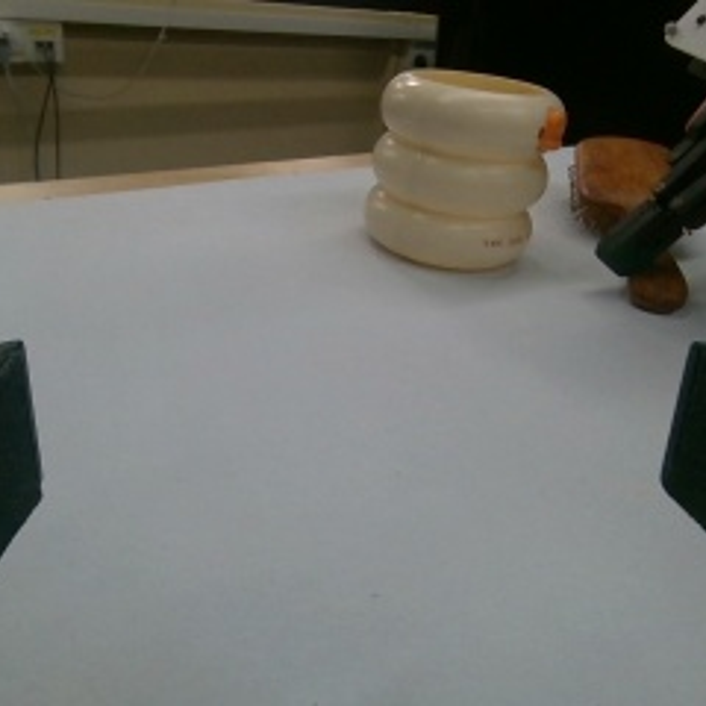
What is the depth value of the cream ribbed cup? Tell me briefly.
Depth: 34.4 cm.
I'm wondering whether the cream ribbed cup is less wide than 20 cm.
yes
